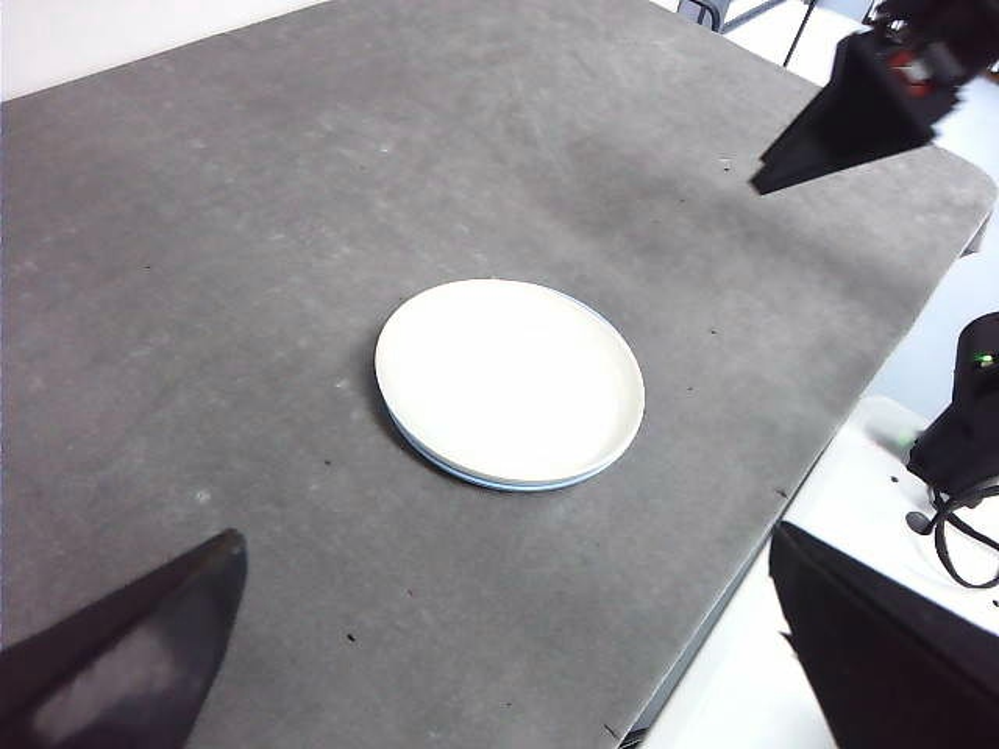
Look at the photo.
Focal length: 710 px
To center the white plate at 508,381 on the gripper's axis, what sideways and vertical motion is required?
left 0.004 meters, down 0.125 meters
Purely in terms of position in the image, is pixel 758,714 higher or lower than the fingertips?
lower
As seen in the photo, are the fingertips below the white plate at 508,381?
yes
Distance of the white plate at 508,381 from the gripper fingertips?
0.423 meters
